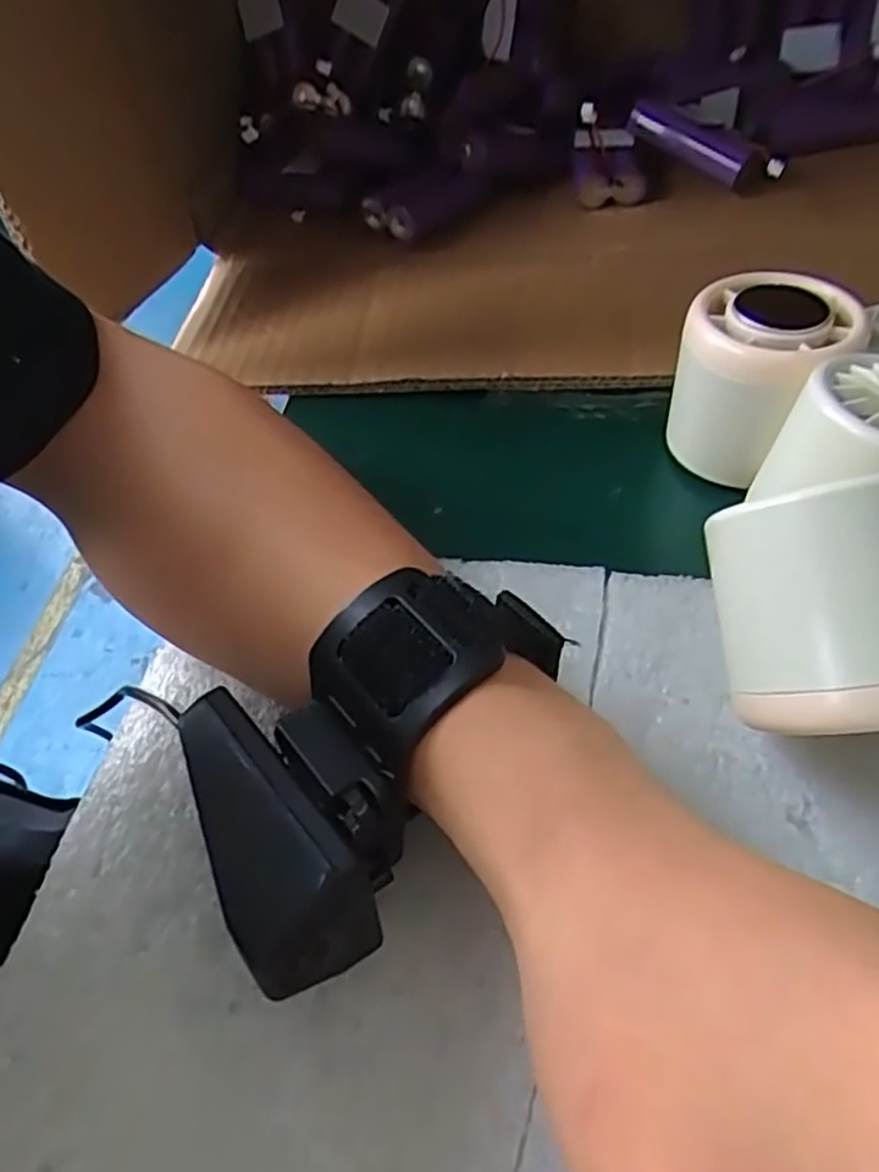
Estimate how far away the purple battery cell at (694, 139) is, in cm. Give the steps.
Edge pixels: (633, 108), (751, 172)
Real span ≈ 6.9 cm
Span in pixels = √((751 − 633)² + (172 − 108)²) = 134 px
Focal length ≈ 780 px
Distance from the camera = focal length × real span ÷ span in pixels = 780 × 6.9 ÷ 134 = 40.2 cm
